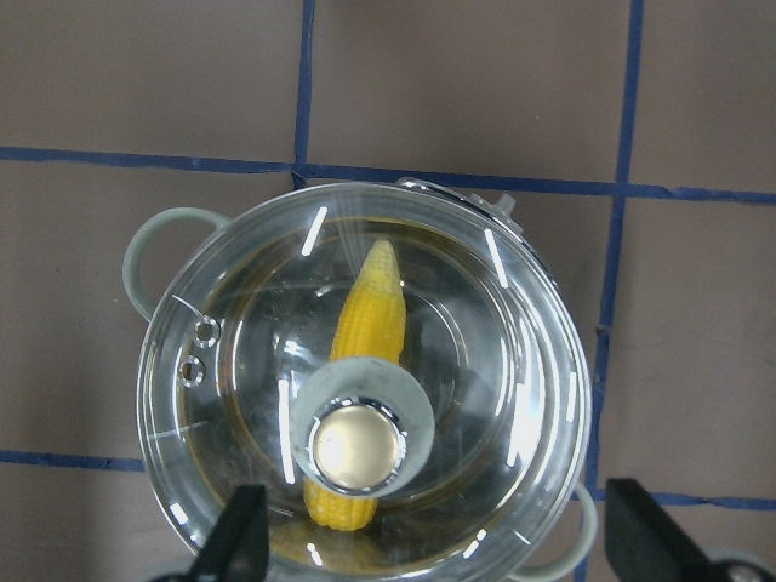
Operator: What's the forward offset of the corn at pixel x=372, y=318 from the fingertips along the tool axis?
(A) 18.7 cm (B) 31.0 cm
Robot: A
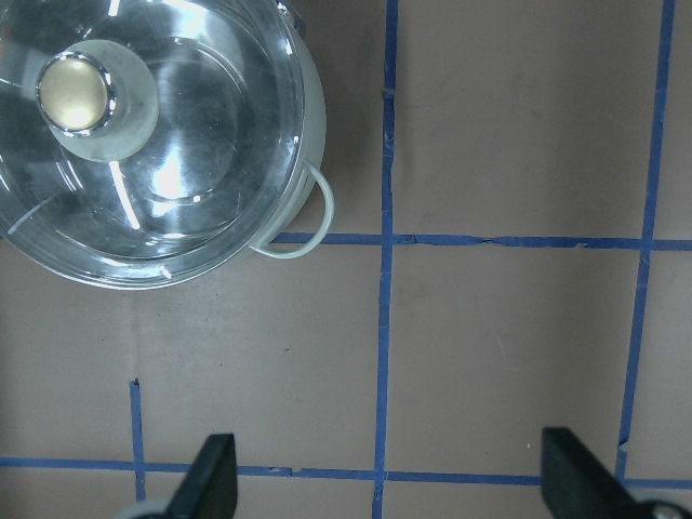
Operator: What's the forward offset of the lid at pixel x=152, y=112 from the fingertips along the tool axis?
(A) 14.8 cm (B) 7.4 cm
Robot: A
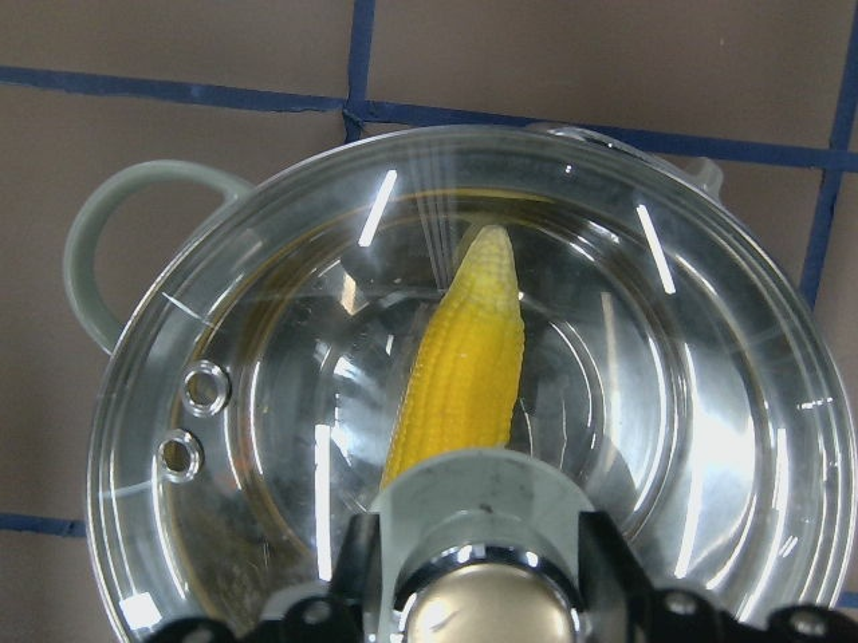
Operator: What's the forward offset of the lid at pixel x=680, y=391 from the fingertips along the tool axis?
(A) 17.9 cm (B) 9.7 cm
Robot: B
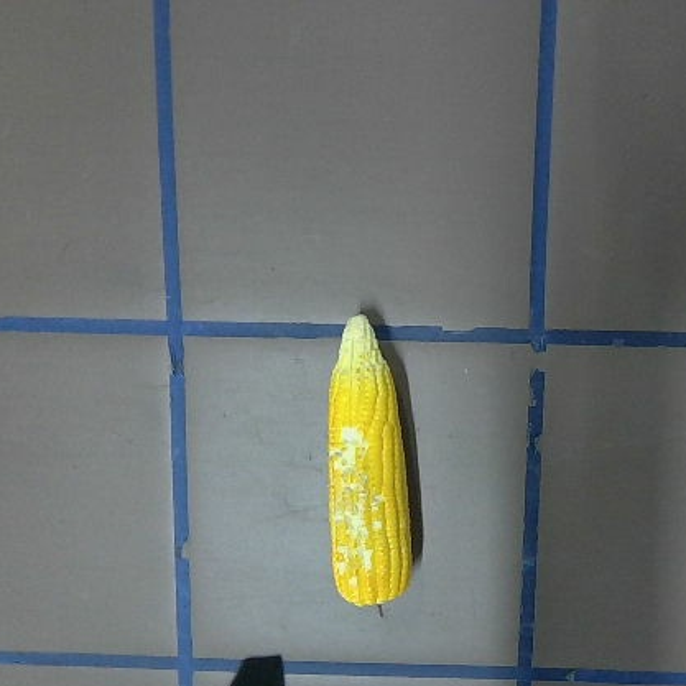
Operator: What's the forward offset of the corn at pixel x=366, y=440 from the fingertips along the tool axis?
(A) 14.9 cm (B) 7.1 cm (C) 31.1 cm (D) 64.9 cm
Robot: C
